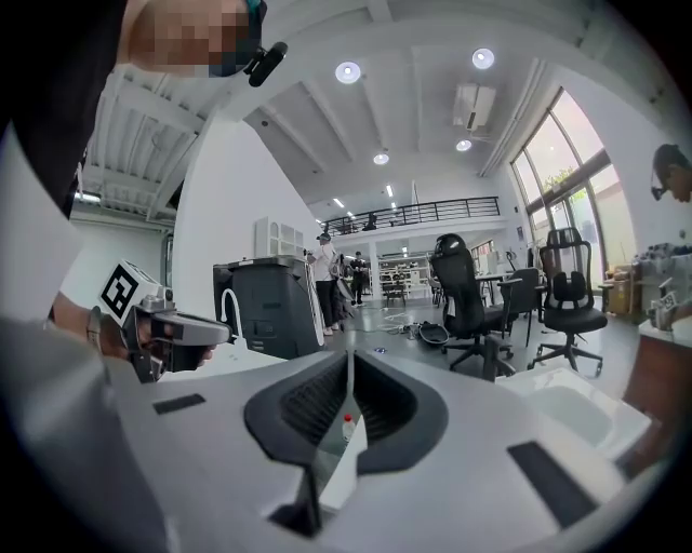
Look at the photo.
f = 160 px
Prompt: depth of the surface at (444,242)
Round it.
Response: The camera is 118 cm from the surface at (444,242).

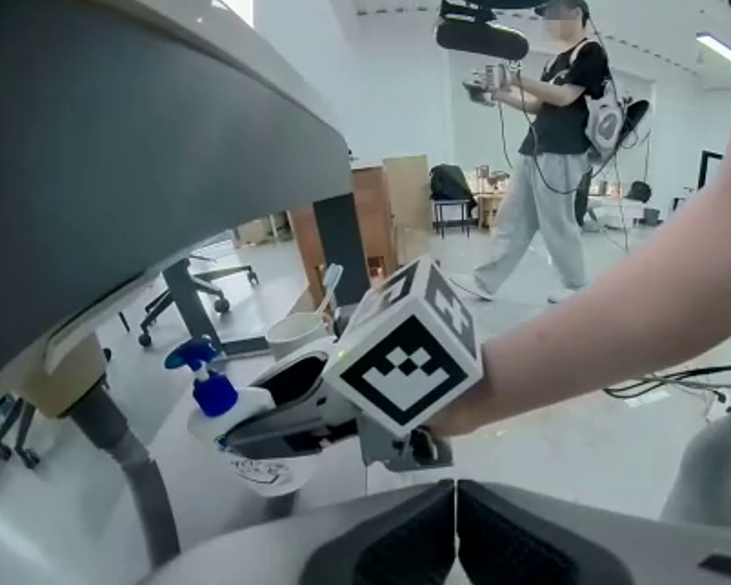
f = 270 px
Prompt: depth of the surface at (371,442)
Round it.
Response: The camera is 16 cm from the surface at (371,442).

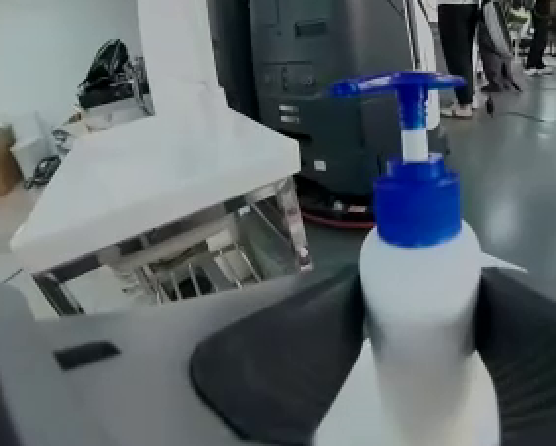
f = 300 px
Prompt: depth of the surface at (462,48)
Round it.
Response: The camera is 148 cm from the surface at (462,48).

